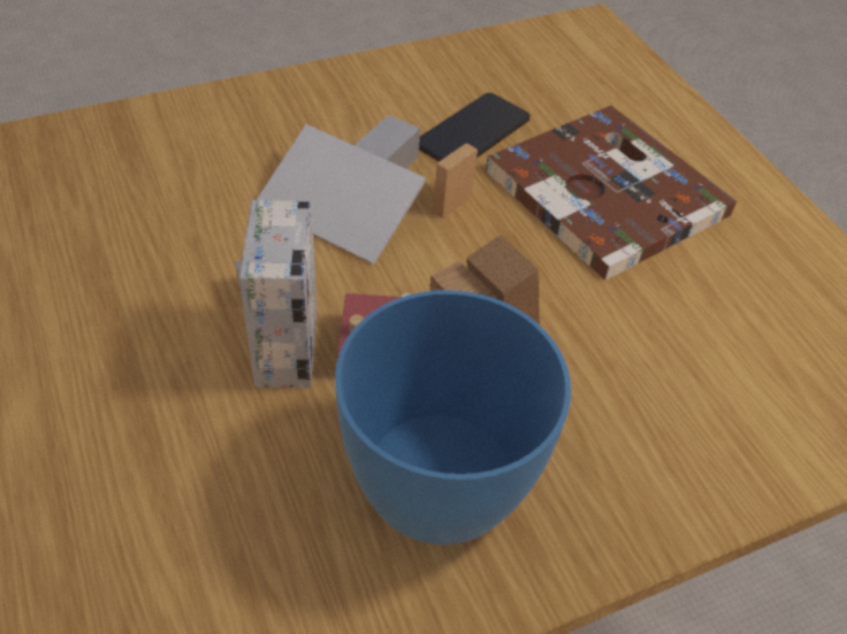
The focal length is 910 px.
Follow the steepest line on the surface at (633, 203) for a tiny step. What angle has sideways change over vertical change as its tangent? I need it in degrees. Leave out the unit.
90

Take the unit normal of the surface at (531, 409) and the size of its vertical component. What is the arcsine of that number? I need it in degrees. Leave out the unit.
10

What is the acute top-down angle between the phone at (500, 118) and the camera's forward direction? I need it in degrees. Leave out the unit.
38

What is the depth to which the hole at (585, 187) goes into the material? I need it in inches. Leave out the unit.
0.3

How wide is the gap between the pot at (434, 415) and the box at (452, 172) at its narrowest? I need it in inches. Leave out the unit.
9.6

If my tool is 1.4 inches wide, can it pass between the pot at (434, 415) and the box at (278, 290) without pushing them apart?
Yes.

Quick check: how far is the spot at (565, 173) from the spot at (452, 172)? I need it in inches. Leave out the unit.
5.9

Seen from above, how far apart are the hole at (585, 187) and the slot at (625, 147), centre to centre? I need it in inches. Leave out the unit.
3.7

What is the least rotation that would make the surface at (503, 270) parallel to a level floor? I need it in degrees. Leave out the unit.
12

